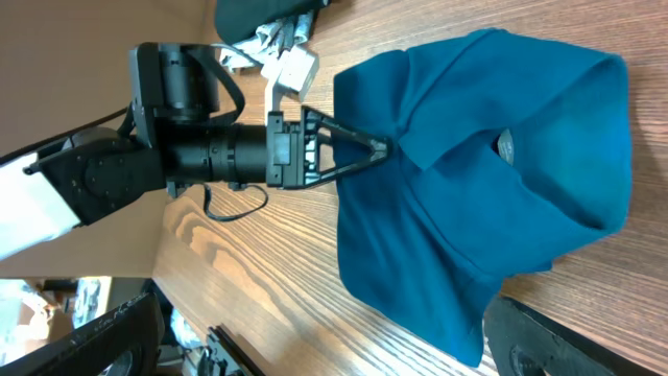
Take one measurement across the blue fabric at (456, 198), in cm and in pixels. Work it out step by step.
Physical span ≈ 23.3 cm
Edges: (339, 201), (630, 194)
Span in pixels = √((630 − 339)² + (201 − 194)²) = 291 px
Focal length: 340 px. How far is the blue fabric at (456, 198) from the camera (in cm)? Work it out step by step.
Distance from the camera = focal length × physical span / span in pixels = 340 × 23.3 / 291 = 27.2 cm
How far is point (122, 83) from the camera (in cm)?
76.9
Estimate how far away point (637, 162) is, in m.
0.22
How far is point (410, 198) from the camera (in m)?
0.32
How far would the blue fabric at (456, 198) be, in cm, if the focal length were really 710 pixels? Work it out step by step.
Distance from the camera = focal length × physical span / span in pixels = 710 × 23.3 / 291 = 56.8 cm
